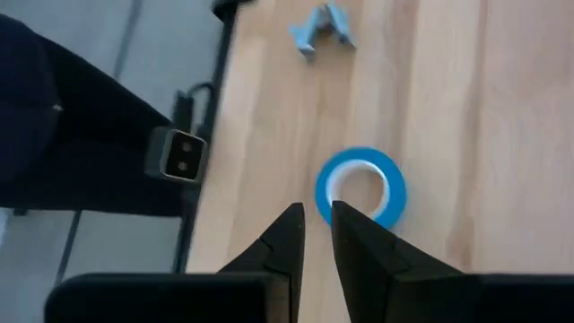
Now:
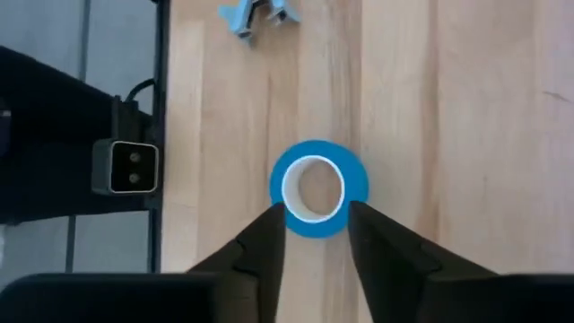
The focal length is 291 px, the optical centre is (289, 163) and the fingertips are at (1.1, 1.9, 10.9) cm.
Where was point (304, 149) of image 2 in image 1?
[353, 154]
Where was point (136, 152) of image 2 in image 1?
[188, 143]
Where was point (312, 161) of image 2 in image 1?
[357, 167]
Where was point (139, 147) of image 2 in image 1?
[191, 139]
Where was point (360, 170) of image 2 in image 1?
[402, 179]
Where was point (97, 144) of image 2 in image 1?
[156, 130]
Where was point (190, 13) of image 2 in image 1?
[255, 31]
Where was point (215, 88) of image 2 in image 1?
[270, 98]
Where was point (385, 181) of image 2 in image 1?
[423, 193]
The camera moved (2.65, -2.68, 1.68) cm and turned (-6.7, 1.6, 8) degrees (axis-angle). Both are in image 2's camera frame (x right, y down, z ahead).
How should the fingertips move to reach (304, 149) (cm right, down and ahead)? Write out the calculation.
In image 1: (353, 154)
Lens distortion: small
Without the rotation = (353, 154) rotated by (6.7, -1.6, -8) degrees = (341, 112)
Disparity in x = 341 - 304 = 37 px
Pixels from centre = 341 - 289 = 52 px
Depth = (focal length × move right - pixels from centre × move ahead) / disparity = (291 × 2.65 - 52 × 1.68) / 37 = (771.15 - 87.36) / 37 = 683.79 / 37 = 18.5 cm
Right of the camera = (x - centre x) × depth / focal length = (304 - 289) × 18.5 / 291 = 1.0 cm
Down from the camera = (y - centre y) × depth / focal length = (149 - 163) × 18.5 / 291 = -0.9 cm
Offset = (right, down, depth) - fingertips = (1.0, -0.9, 18.5) - (1.1, 1.9, 10.9) = (-0.1, -2.8, 7.6) cm
If I closed now, would that point be between the fingertips? no
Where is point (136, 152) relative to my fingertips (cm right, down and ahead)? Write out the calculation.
In image 1: (188, 143)
Lens distortion: small
Without the rotation = (188, 143) rotated by (6.7, -1.6, -8) degrees = (173, 123)
Disparity in x = 173 - 136 = 37 px
Pixels from centre = 173 - 289 = -116 px
Depth = (focal length × move right - pixels from centre × move ahead) / disparity = (291 × 2.65 - (-116) × 1.68) / 37 = (771.15 - (-194.88)) / 37 = 966.03 / 37 = 26.1 cm
Right of the camera = (x - centre x) × depth / focal length = (136 - 289) × 26.1 / 291 = -13.7 cm
Down from the camera = (y - centre y) × depth / focal length = (152 - 163) × 26.1 / 291 = -1.0 cm
Offset = (right, down, depth) - fingertips = (-13.7, -1.0, 26.1) - (1.1, 1.9, 10.9) = (-14.8, -2.9, 15.2) cm
If I closed now, would that point be between the fingertips? no
